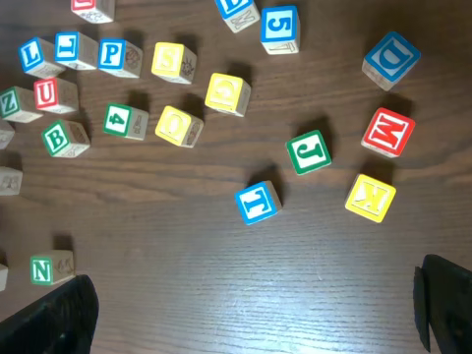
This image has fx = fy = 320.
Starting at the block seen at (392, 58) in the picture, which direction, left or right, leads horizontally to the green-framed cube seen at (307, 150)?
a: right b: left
b
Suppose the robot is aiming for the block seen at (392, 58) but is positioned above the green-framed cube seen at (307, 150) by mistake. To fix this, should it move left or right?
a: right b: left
a
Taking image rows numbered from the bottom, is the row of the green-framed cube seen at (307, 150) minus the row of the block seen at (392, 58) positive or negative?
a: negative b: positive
a
